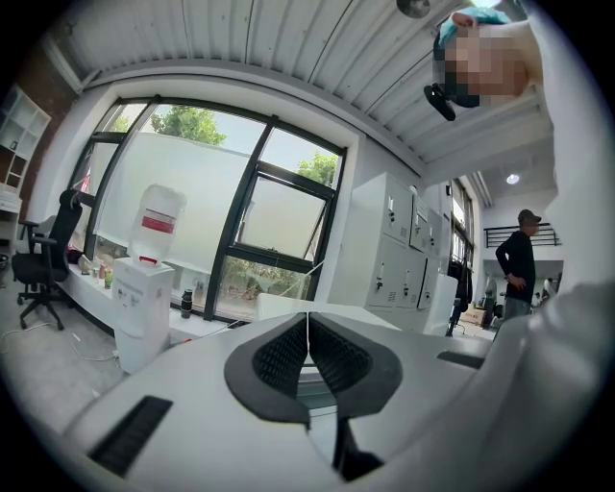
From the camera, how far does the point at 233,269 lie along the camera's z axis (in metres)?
1.270

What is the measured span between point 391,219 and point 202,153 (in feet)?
5.883

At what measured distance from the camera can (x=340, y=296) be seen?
1019mm

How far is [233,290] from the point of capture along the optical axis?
1284 mm

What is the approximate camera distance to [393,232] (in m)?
0.873

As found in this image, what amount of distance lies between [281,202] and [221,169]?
690mm

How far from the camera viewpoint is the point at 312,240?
168.4 centimetres

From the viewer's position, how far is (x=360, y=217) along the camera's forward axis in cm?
106.2

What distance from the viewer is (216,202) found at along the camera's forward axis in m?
1.200

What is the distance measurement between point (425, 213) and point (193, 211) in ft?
6.712

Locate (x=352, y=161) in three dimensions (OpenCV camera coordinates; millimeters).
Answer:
(503, -893, 1428)

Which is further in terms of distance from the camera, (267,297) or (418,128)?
(418,128)

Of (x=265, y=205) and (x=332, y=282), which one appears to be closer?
(x=332, y=282)

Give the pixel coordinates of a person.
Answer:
(520,270)

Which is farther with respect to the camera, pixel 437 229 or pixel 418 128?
pixel 418 128

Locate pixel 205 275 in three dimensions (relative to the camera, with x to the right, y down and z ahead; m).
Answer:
(-0.933, 0.295, 1.174)

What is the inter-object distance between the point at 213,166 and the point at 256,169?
0.431m

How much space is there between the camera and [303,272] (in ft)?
4.664
